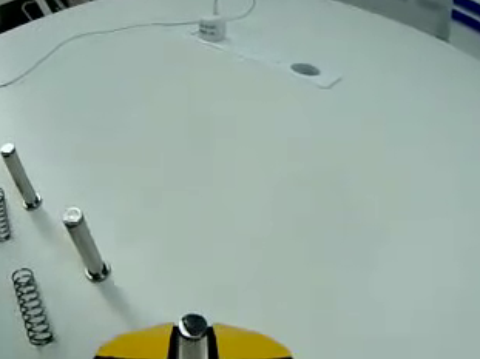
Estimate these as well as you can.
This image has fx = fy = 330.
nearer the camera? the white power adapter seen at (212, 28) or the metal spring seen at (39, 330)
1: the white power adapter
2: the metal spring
2
